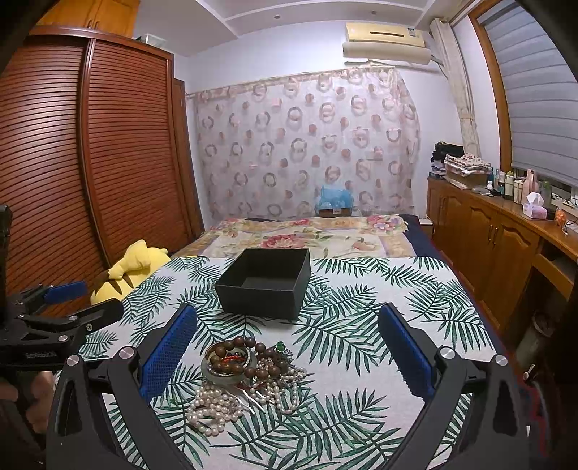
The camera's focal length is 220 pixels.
Distance, the pearls at pixel 215,409 to pixel 166,91?
Options: 167 centimeters | 355 centimeters | 243 centimeters | 517 centimeters
-> 167 centimeters
Of the pearls at pixel 215,409 and the empty black box at pixel 266,282, which is a longer way from the camera?
Options: the pearls | the empty black box
-> the empty black box
What is the depth value of pixel 166,91?
Options: 35 centimeters | 62 centimeters | 107 centimeters
-> 107 centimeters
Camera-to-pixel 322,368 range?
Options: 33 centimeters | 17 centimeters | 24 centimeters
-> 24 centimeters
How long would a straight line from pixel 128,150 to the empty black box at pixel 266,282 be?
Options: 109 centimeters | 66 centimeters | 40 centimeters | 24 centimeters
-> 109 centimeters
Estimate how far from the lens pixel 128,150 is.
Options: 50 centimeters | 89 centimeters
-> 89 centimeters
Would you say pixel 392,187 lies more than 300 centimeters from where the camera is?
Options: Yes | No
-> No
What's the camera's distance to pixel 323,222?
Options: 666 centimeters | 73 centimeters | 152 centimeters | 318 centimeters
-> 152 centimeters
